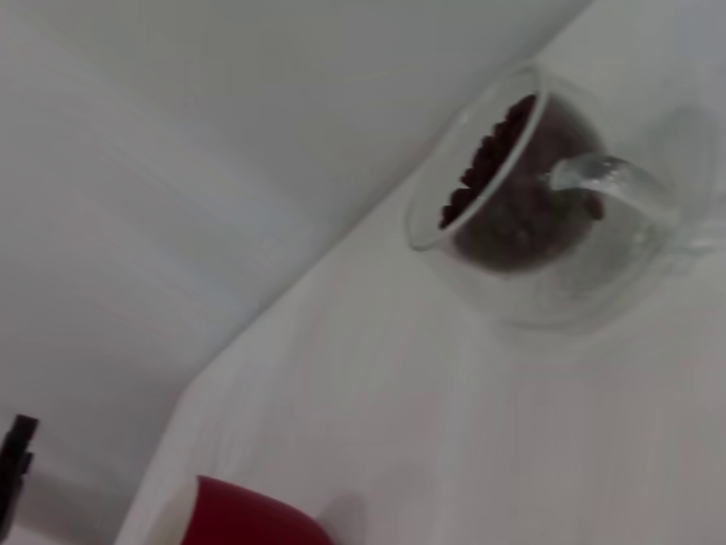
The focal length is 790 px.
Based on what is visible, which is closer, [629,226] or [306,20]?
[629,226]

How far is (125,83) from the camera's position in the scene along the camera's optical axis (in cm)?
66.6

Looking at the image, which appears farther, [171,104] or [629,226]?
[171,104]

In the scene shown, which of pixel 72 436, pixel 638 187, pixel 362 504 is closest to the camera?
pixel 638 187

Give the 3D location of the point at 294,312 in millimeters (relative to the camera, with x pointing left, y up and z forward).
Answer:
(66, -39, 758)

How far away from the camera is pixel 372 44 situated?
58.8 cm

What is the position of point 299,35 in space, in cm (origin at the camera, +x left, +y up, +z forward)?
(4.7, 17.7, 59.5)

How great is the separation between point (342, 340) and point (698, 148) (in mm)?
319

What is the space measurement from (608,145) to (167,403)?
0.814 m

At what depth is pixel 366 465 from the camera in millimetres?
446

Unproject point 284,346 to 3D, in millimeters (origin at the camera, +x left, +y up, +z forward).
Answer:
(73, -69, 727)

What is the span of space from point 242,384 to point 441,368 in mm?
404

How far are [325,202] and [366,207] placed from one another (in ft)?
0.125

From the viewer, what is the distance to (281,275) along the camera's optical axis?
0.816m

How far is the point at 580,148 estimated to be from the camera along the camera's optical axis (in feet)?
0.999

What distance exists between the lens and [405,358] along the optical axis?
1.561ft

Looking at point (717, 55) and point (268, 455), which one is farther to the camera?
point (268, 455)

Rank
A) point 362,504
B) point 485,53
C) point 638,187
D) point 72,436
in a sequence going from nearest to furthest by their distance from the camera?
1. point 638,187
2. point 362,504
3. point 485,53
4. point 72,436

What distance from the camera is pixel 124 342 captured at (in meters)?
0.977

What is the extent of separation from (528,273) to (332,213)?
419 mm

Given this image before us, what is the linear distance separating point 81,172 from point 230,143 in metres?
0.170

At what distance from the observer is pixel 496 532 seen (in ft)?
1.025

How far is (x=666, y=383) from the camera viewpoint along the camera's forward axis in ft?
0.904
